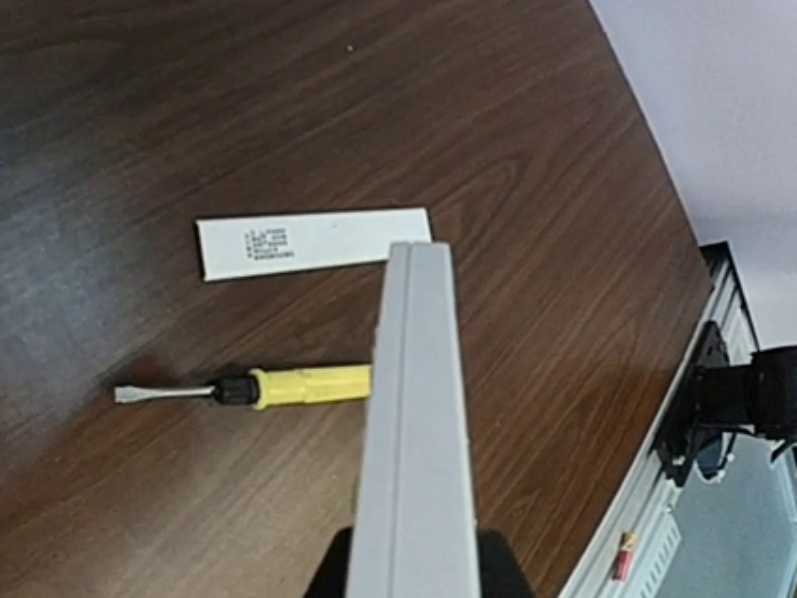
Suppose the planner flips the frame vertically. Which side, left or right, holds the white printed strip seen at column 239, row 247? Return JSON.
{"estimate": "left"}
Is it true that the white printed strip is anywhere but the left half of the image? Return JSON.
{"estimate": "no"}
